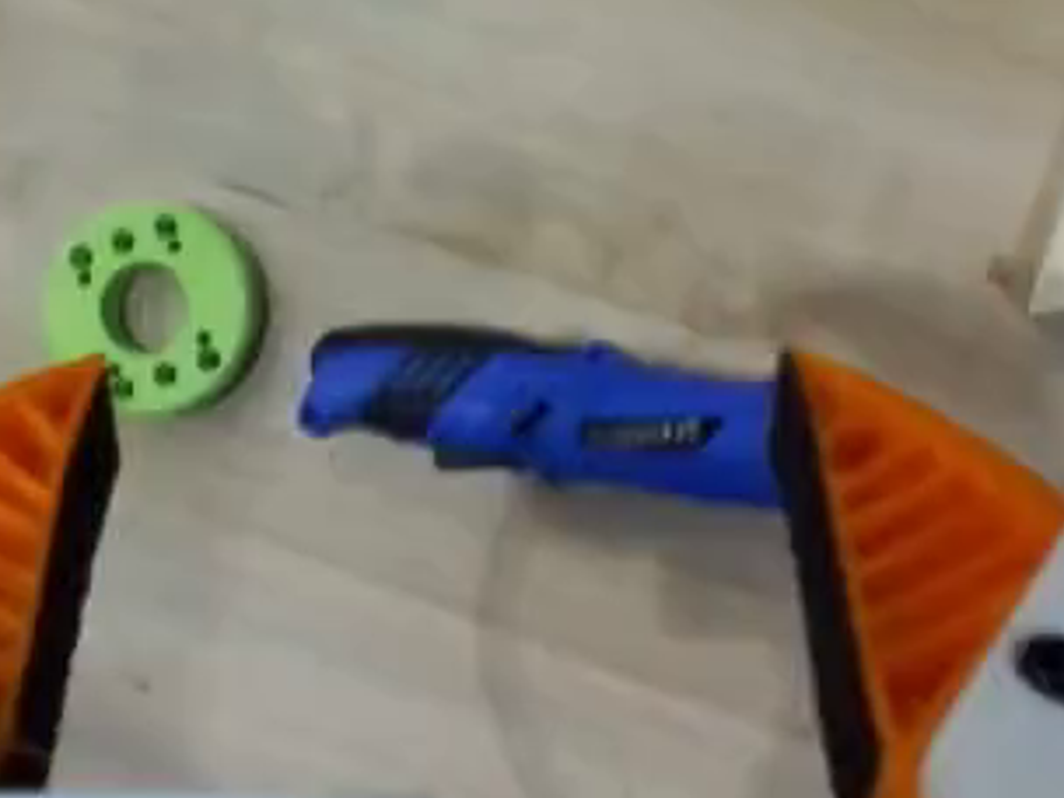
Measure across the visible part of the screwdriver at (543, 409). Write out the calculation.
Actual size ≈ 5.1 cm
Opposite edges: (535, 478), (552, 342)
Size in pixels = √((552 − 535)² + (478 − 342)²) = 137 px
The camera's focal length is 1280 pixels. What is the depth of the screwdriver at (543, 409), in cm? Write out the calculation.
Depth = focal length × actual size / size in pixels = 1280 × 5.1 / 137 = 47.6 cm
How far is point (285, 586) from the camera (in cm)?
52.2
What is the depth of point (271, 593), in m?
0.523
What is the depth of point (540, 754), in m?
0.500
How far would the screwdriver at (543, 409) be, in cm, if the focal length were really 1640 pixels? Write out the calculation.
Depth = focal length × actual size / size in pixels = 1640 × 5.1 / 137 = 61.1 cm
